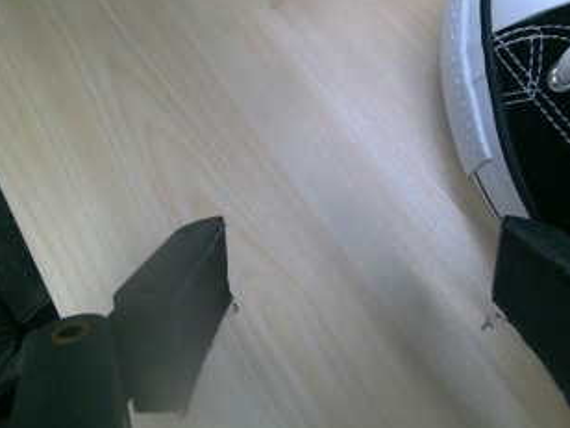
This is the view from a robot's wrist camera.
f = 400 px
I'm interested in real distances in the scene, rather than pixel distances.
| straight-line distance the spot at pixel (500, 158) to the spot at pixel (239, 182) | 10.0 cm |
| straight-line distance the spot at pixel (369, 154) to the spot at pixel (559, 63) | 7.3 cm |
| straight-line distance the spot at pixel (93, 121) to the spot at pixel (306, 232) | 11.3 cm |
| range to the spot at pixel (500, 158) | 12.2 cm |
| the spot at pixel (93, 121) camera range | 19.3 cm |
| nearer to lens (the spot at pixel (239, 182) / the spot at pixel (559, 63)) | the spot at pixel (559, 63) |
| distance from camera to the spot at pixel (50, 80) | 20.4 cm |
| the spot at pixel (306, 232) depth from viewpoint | 16.0 cm |
